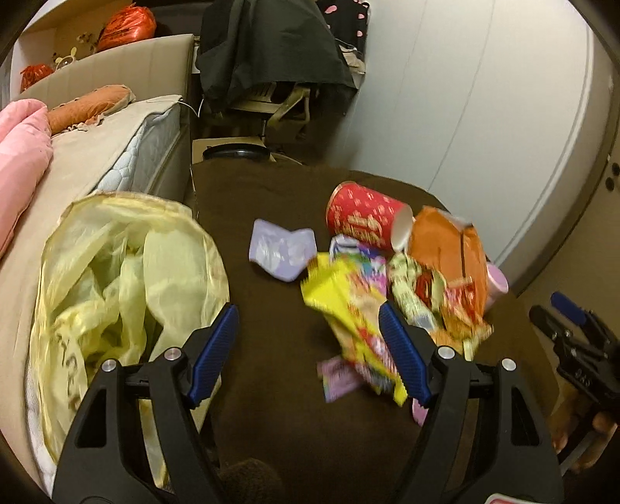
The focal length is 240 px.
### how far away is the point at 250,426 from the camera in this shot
About 4.9in.

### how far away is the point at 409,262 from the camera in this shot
About 9.0in.

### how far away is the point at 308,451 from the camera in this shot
About 4.7in.

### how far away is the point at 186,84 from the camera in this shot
About 32.9in.

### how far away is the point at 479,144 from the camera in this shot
About 21.2in.

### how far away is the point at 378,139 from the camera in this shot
About 41.8in.

